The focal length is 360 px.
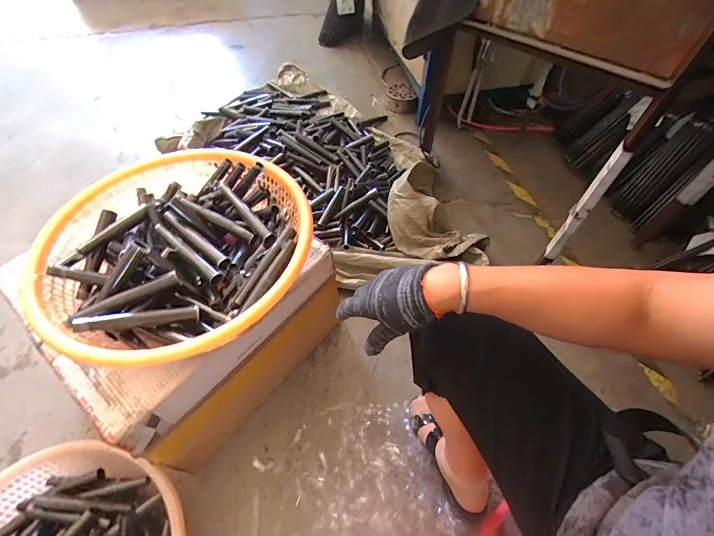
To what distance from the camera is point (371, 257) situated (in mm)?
963

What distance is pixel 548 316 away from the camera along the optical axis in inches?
14.47

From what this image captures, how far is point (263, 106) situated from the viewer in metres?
1.335

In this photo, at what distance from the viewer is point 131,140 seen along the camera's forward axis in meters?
1.372

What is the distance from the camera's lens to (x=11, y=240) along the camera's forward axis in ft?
3.446

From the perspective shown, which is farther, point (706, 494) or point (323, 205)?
point (323, 205)

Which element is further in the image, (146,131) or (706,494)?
(146,131)

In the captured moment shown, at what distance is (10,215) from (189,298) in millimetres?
961

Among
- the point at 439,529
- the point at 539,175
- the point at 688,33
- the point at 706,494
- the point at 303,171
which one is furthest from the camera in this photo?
the point at 539,175

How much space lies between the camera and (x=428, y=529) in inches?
25.17

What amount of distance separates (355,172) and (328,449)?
811 mm

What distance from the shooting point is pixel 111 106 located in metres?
1.504

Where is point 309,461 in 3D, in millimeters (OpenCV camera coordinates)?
(-96, 394, 724)

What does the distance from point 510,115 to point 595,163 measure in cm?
41.3

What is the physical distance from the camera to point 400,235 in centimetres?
101.0

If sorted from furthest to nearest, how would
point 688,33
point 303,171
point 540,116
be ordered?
point 540,116 > point 303,171 > point 688,33

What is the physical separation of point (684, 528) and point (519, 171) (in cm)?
124.3

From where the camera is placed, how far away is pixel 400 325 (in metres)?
0.410

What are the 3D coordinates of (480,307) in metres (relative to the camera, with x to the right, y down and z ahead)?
(0.134, 0.043, 0.387)

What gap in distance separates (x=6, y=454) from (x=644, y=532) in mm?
1059

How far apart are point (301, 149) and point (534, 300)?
0.936 m

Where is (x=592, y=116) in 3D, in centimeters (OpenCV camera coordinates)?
(81.2, -52.3, 122.9)

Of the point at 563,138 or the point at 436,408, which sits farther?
the point at 563,138
